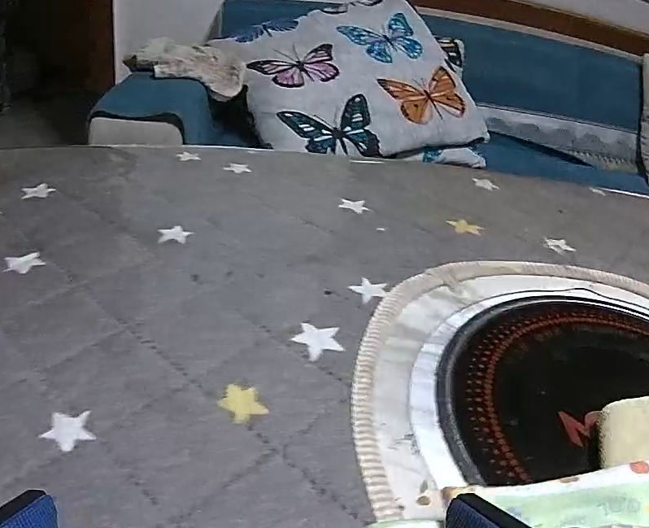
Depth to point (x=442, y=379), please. Approx. 0.287 m
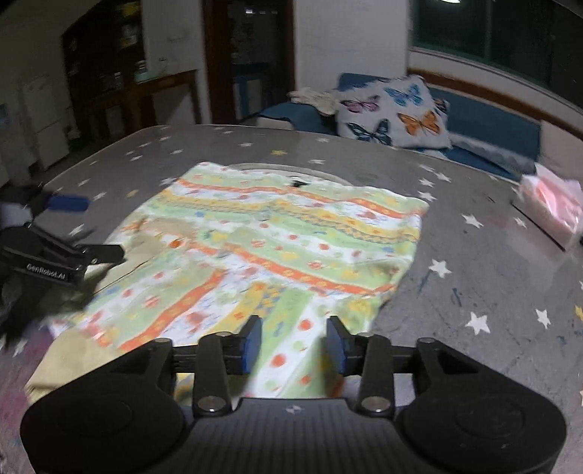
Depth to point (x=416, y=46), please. Approx. 1.775 m
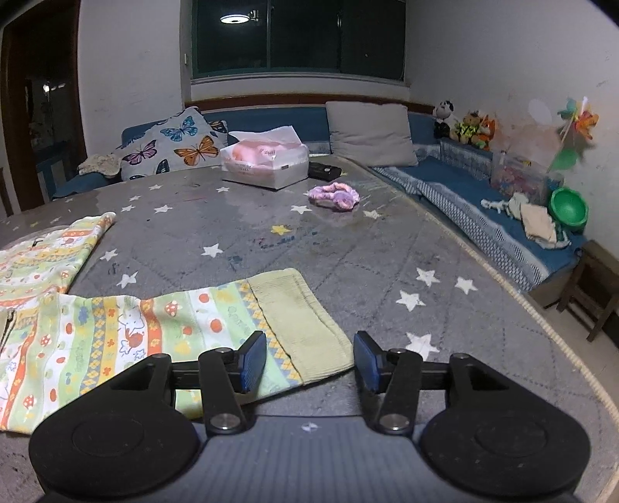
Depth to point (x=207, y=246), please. Approx. 0.274 m
